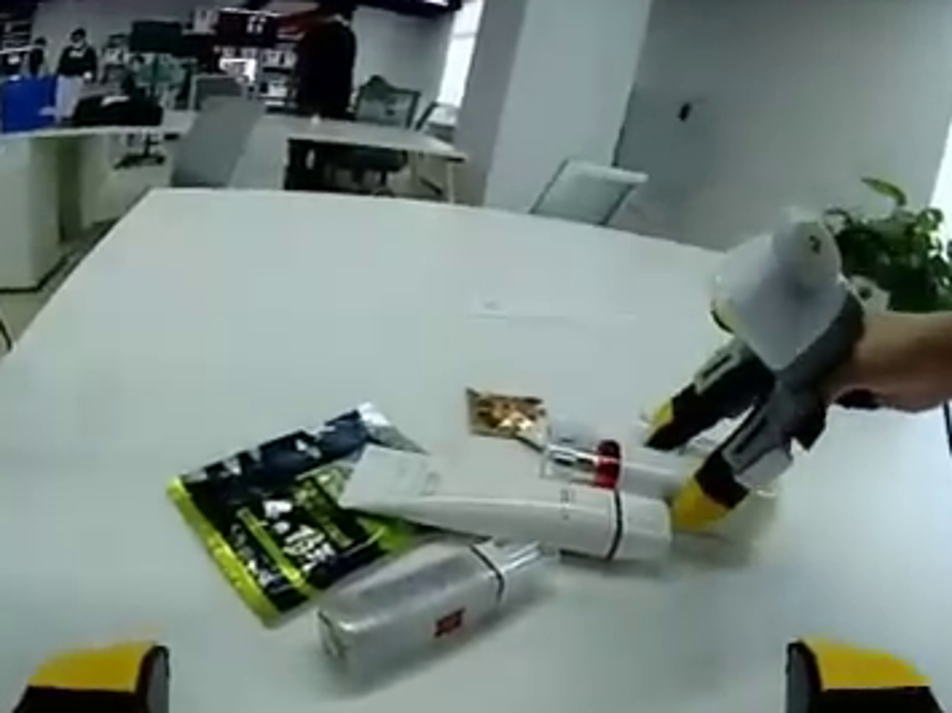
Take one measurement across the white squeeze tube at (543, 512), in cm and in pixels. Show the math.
True span ≈ 18.7 cm
Edges: (353, 477), (670, 536)
Apparent span = sqrt((670 - 353)^2 + (536 - 477)^2) = 322 px
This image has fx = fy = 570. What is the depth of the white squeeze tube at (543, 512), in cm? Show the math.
Distance = focal length * true span / apparent span = 570 * 18.7 / 322 = 33.1 cm
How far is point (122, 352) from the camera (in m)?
0.407
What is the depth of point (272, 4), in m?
4.983
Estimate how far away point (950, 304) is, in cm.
79.8
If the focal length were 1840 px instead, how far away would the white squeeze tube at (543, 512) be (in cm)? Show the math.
Distance = focal length * true span / apparent span = 1840 * 18.7 / 322 = 106.9 cm
